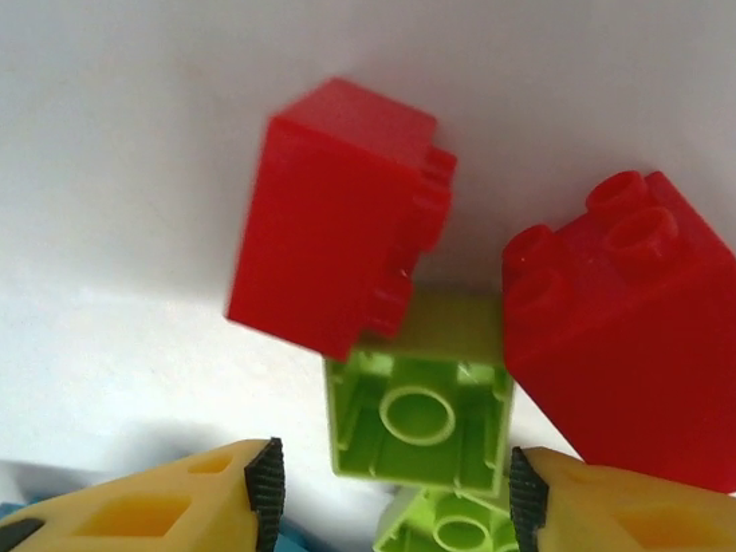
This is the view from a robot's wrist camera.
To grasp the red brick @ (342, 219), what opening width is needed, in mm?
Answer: 24 millimetres
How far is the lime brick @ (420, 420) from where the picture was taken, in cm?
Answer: 10 centimetres
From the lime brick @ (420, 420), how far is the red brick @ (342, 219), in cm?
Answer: 5 centimetres
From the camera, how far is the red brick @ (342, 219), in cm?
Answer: 7 centimetres
